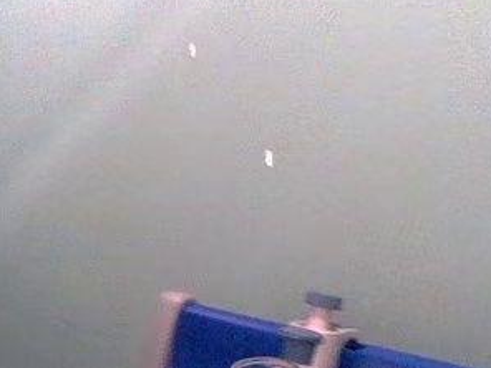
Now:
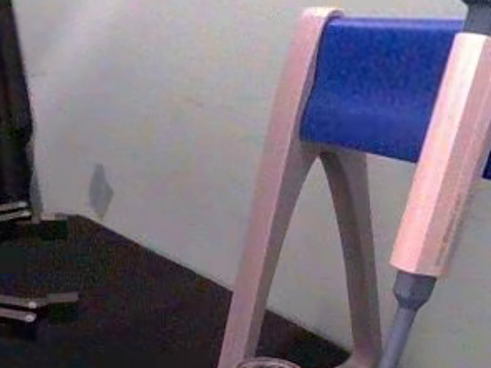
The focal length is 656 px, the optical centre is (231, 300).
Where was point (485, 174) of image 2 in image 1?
out of view
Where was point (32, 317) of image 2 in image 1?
out of view
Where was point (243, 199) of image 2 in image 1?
out of view
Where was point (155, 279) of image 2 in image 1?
out of view
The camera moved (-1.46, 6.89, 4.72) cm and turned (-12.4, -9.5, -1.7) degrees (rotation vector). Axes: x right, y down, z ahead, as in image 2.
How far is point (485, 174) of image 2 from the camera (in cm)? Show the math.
Match in image 1: out of view, so can't triangulate
Estimated depth ≈ 28.9 cm
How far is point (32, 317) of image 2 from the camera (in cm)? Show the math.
Match in image 1: out of view, so can't triangulate
Estimated depth ≈ 37.0 cm
